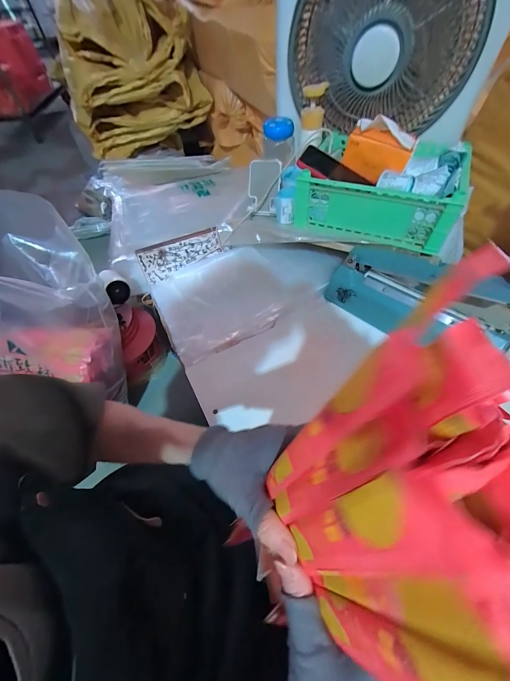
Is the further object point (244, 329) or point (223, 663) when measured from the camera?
point (244, 329)

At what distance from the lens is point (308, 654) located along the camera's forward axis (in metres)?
0.16

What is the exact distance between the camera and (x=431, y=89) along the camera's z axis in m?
0.57

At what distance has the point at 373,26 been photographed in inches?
19.42

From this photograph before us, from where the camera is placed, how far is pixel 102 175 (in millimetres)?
1232

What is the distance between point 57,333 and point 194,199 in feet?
2.02

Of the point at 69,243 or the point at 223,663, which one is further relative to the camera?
the point at 69,243

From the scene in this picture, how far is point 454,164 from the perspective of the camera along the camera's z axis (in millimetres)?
502

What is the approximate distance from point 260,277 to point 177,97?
1.22 m

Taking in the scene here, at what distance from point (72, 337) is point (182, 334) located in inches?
12.51

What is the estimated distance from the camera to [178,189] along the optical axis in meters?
0.98

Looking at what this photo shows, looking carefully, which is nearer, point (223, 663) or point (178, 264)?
point (223, 663)

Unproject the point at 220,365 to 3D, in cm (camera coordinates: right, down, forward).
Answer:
(-6.4, 4.7, 52.3)

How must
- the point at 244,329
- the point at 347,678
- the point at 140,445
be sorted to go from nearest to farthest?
the point at 347,678 → the point at 140,445 → the point at 244,329

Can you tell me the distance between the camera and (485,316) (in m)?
0.47

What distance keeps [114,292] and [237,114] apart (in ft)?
3.42

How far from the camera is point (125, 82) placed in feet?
3.69

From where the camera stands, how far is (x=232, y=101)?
3.856 feet

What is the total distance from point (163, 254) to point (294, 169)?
1.159ft

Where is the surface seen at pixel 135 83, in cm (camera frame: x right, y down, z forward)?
(-48.8, -104.9, 113.3)

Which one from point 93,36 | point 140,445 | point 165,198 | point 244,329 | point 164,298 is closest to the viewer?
point 140,445

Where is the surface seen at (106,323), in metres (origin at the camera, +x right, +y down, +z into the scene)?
(-0.383, -0.045, 0.715)

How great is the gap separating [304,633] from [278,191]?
63.7 cm
